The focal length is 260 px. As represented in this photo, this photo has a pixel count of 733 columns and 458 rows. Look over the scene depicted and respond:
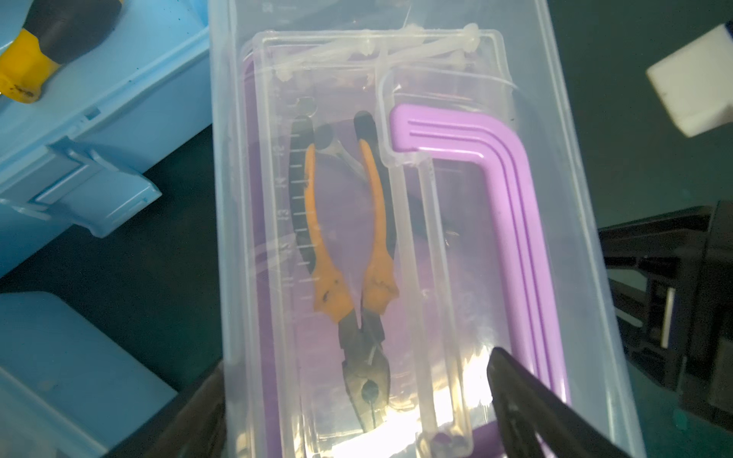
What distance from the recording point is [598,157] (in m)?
0.234

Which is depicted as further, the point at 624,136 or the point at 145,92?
the point at 624,136

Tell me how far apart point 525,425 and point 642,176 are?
0.280 m

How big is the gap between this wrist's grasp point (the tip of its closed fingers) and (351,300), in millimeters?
63

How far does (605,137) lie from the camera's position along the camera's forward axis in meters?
0.237

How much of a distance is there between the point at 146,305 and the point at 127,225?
0.184 ft

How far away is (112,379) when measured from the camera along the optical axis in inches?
5.91

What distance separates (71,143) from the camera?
0.137 metres

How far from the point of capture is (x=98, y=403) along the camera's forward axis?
0.130m

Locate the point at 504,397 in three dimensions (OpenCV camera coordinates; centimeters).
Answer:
(4.7, 5.4, 8.6)

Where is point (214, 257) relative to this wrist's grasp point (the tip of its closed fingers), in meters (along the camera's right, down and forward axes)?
(-0.110, -0.028, 0.094)

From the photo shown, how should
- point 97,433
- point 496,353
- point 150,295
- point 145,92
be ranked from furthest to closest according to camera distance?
point 150,295
point 145,92
point 97,433
point 496,353

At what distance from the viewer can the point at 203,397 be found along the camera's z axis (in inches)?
2.92

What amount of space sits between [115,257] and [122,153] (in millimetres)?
70

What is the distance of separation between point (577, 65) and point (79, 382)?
42.7 cm

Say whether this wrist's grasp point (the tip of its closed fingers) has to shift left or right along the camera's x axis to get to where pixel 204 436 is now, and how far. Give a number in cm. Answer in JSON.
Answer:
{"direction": "left", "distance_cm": 4.9}

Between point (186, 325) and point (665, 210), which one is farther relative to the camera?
point (665, 210)

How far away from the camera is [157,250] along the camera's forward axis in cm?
18.6

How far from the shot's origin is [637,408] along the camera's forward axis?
0.694ft

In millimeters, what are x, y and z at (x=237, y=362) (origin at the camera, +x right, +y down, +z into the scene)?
(-45, 46, 91)

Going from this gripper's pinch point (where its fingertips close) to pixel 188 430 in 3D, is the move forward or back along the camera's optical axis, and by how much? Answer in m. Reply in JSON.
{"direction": "back", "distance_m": 0.027}

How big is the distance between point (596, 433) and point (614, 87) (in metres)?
0.310

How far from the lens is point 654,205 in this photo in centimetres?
23.5

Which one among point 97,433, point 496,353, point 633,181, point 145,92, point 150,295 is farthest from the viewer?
point 633,181

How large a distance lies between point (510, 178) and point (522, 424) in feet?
0.268

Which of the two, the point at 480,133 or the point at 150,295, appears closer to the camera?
the point at 480,133

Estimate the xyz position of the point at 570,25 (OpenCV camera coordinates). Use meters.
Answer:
(0.199, -0.179, 0.245)
